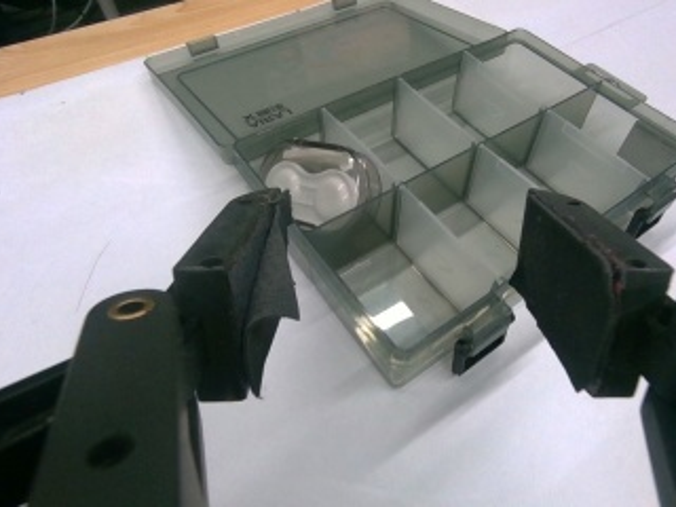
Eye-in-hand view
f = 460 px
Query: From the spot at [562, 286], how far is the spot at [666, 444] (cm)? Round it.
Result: 3 cm
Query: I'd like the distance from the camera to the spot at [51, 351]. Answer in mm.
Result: 204 mm
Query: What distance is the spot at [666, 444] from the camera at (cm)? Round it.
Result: 7 cm
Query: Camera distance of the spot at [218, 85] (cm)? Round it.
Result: 31 cm
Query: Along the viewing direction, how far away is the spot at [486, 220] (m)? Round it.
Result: 0.24 m
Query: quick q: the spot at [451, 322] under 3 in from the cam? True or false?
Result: False
